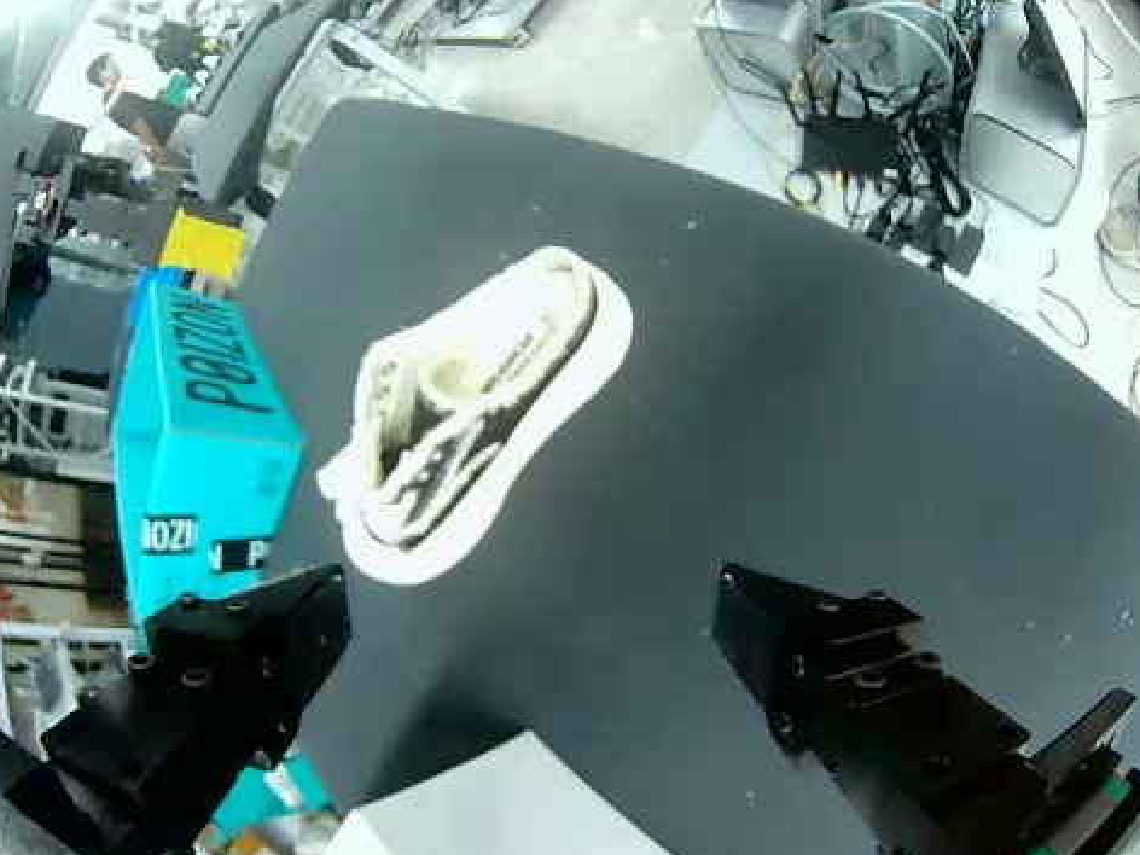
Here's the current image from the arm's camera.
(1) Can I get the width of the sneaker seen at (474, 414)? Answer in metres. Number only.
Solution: 0.113
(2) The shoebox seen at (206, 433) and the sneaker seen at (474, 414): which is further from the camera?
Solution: shoebox
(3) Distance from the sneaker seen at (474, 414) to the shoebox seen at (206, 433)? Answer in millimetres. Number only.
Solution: 319
